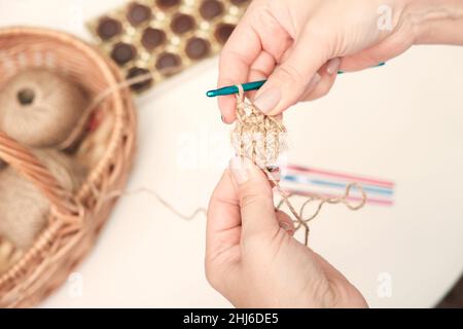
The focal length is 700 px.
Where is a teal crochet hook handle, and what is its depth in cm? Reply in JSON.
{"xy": [249, 86], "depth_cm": 56.0}
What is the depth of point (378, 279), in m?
0.63
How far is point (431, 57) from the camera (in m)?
0.69
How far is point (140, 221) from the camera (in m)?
0.68
